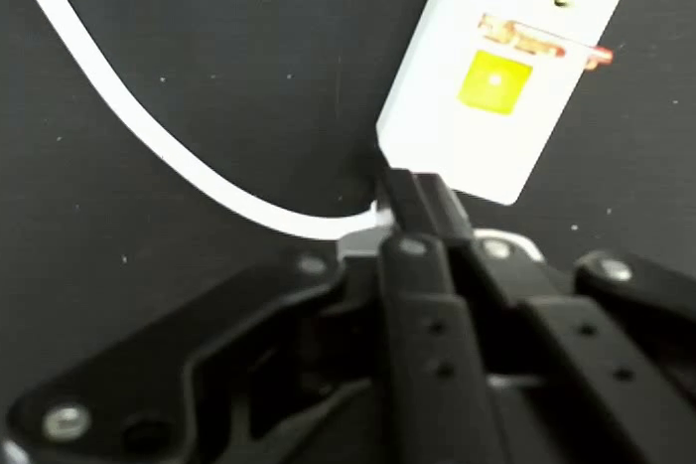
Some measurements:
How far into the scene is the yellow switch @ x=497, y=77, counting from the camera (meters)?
0.248 meters

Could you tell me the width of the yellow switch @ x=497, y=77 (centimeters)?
2.0 centimeters

